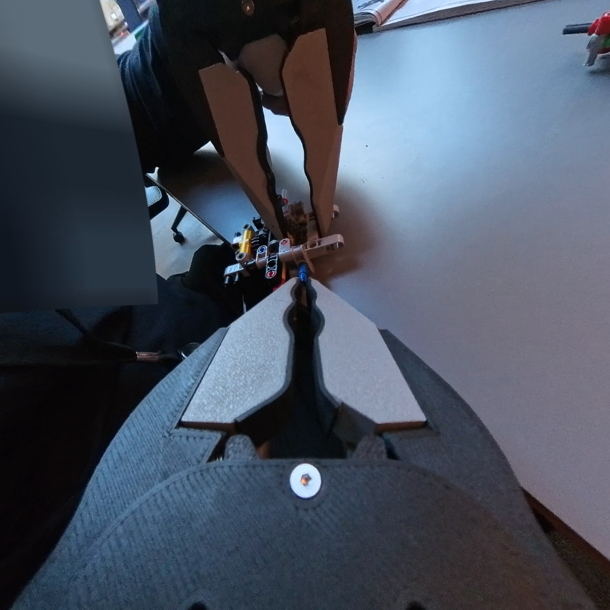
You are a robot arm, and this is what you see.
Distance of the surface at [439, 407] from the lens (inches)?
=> Approximately 2.7in.
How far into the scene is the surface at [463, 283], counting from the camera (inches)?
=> Estimated at 5.3in.
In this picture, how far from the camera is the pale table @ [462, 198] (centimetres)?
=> Looks like 16.1cm.
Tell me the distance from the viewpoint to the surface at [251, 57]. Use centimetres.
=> Looks like 14.6cm.
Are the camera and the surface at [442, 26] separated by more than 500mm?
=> no
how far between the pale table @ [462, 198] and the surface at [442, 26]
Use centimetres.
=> Somewhere around 25.2cm.
